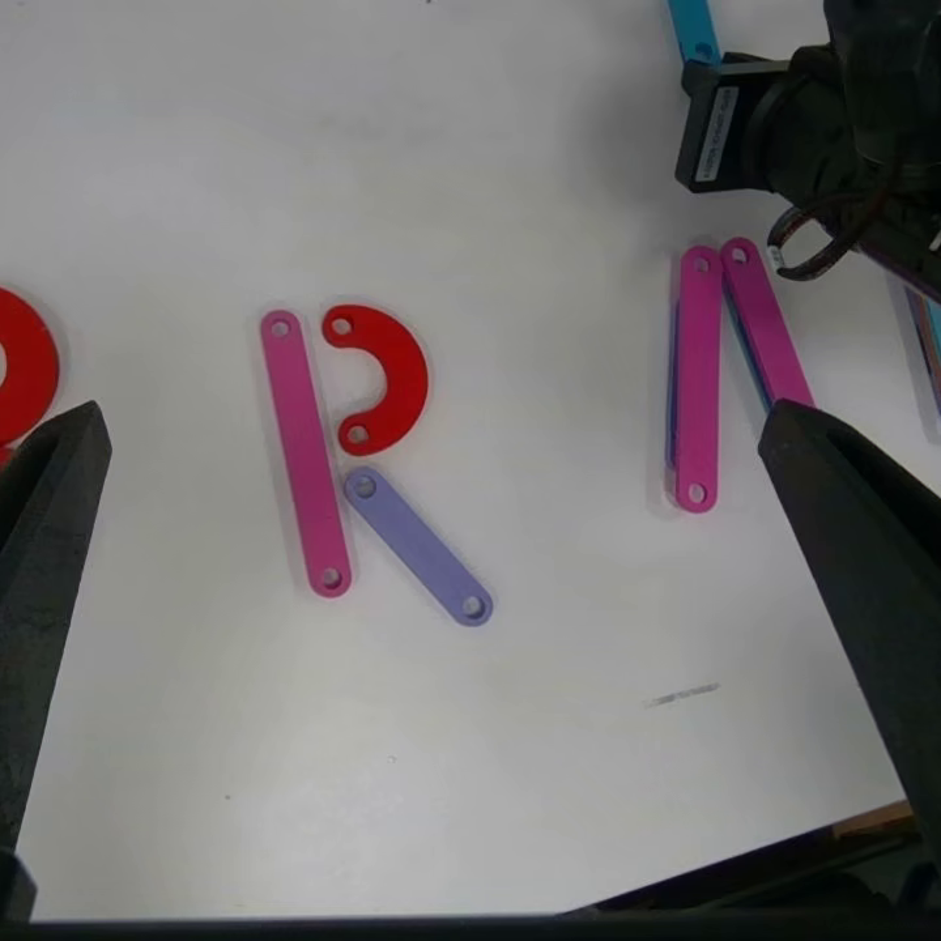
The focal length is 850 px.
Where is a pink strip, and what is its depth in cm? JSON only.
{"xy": [279, 328], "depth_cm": 38.1}
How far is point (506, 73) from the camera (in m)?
0.423
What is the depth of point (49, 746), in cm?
34.0
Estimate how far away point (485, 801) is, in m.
0.363
